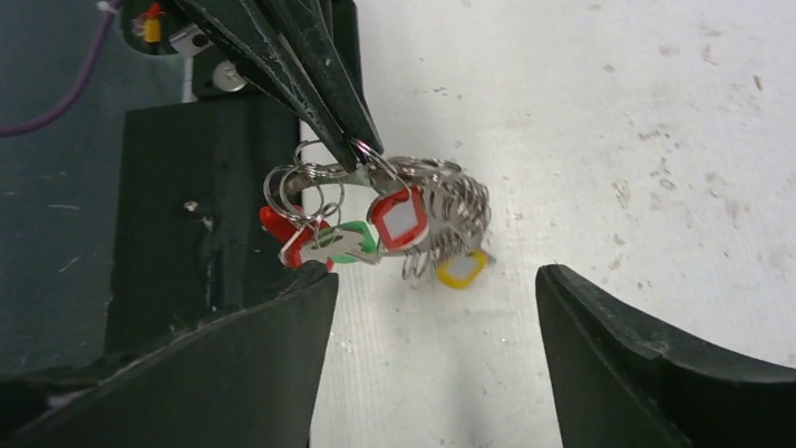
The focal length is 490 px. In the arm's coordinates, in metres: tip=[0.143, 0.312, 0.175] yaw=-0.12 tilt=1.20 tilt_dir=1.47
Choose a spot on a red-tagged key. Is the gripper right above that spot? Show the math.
Red-tagged key: at (396, 214)
Spot straight below the gripper: (453, 327)
Gap right in the picture ≈ -0.015 m
Gap up in the picture ≈ 0.024 m
Picture right, in the arm's axes = (cos(yaw), sin(yaw)) = (cos(-0.12), sin(-0.12)) = (0.993, -0.120)
Picture up, in the arm's axes = (-sin(yaw), cos(yaw)) = (0.120, 0.993)
Move = gap right * picture right + gap up * picture up = -0.015 * (0.993, -0.120) + 0.024 * (0.120, 0.993) = (-0.012, 0.026) m
New position = tip + move = (0.143, 0.312) + (-0.012, 0.026) = (0.131, 0.338) m
Distance to move = sqrt((-0.012)^2 + 0.026^2) = 0.029 m
Lined up (within 0.02 m)? 0.029 >= 0.02, so no
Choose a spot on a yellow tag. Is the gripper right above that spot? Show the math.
Yellow tag: at (462, 269)
Spot straight below the gripper: (453, 327)
Gap right in the picture ≈ 0.005 m
Gap up in the picture ≈ 0.038 m
Picture right, in the arm's axes = (cos(yaw), sin(yaw)) = (cos(-0.12), sin(-0.12)) = (0.993, -0.120)
Picture up, in the arm's axes = (-sin(yaw), cos(yaw)) = (0.120, 0.993)
Move = gap right * picture right + gap up * picture up = 0.005 * (0.993, -0.120) + 0.038 * (0.120, 0.993) = (0.010, 0.037) m
New position = tip + move = (0.143, 0.312) + (0.010, 0.037) = (0.153, 0.349) m
Distance to move = sqrt(0.010^2 + 0.037^2) = 0.038 m
Lined up (within 0.02 m)? 0.038 >= 0.02, so no
